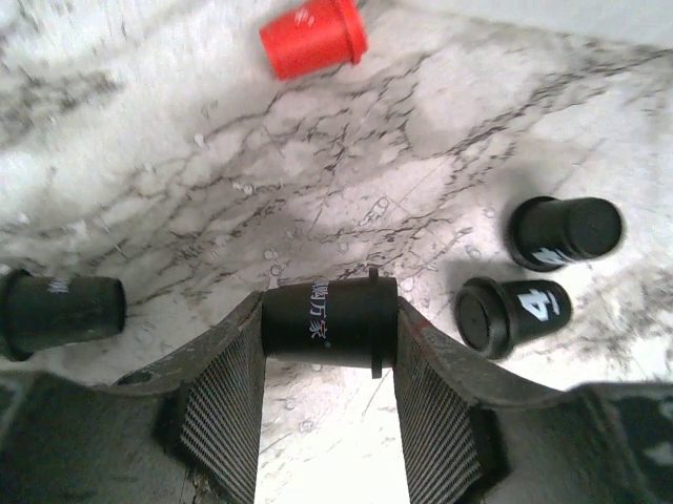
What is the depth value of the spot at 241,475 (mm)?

About 100 mm.

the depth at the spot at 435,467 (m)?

About 0.081 m from the camera.

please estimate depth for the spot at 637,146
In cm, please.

Roughly 21.4 cm.

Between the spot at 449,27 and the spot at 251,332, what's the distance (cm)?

I get 18.9 cm.

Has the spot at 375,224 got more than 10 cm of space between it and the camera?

yes

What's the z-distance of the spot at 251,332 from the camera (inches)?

It's roughly 4.4 in from the lens.

